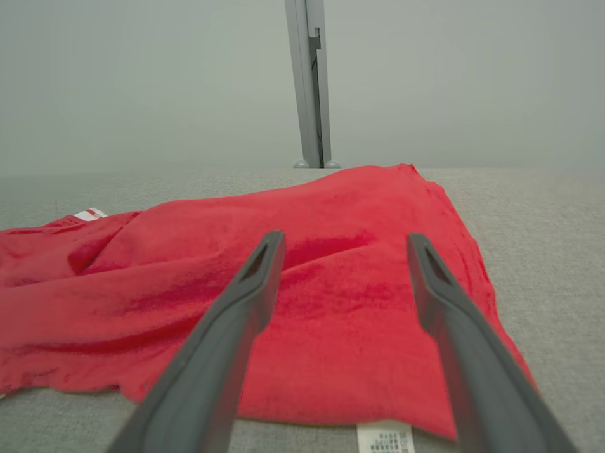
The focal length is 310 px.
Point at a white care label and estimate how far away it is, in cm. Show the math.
Position in the image: (383, 436)
Endpoints: (357, 438), (412, 438)
Apparent size = 412 - 357 = 55 px
True size ≈ 2.5 cm
Depth = focal length * true size / apparent size = 310 * 2.5 / 55 = 14.1 cm
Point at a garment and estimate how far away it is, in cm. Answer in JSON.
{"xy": [81, 293], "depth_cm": 17.0}
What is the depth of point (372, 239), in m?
0.241
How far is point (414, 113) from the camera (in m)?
0.633
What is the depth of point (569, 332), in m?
0.184
